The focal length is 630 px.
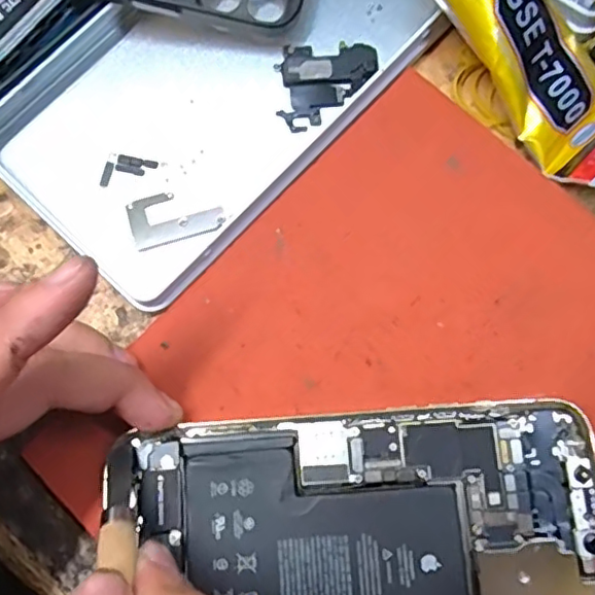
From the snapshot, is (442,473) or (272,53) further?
(272,53)

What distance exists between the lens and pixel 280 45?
25.5cm

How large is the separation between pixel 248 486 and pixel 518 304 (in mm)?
114

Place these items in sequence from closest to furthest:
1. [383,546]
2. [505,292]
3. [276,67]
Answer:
[383,546]
[505,292]
[276,67]

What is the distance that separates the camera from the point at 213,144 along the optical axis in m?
0.248

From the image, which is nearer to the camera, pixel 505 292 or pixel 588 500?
pixel 588 500

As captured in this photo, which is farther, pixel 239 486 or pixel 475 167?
pixel 475 167

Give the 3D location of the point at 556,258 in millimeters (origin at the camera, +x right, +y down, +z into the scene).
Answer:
(94, -14, 230)

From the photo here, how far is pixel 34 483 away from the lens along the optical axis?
220 mm

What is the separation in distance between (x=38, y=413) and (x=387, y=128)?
15.9 centimetres

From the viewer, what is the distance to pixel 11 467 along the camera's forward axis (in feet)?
0.725

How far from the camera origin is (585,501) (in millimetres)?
204

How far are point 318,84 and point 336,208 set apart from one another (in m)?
0.053

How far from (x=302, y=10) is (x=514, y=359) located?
0.525ft

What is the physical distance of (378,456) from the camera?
0.210 metres

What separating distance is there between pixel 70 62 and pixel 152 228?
76 mm

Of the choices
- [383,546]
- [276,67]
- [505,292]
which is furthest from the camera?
[276,67]

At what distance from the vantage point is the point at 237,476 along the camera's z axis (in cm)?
20.9

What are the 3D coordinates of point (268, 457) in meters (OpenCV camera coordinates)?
(-0.010, 0.053, 0.211)

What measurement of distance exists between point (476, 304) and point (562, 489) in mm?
68

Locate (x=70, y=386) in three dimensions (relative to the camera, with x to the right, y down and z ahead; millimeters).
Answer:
(-68, 27, 189)

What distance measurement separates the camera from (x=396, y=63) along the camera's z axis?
0.241 meters

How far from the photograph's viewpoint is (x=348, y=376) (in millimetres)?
222
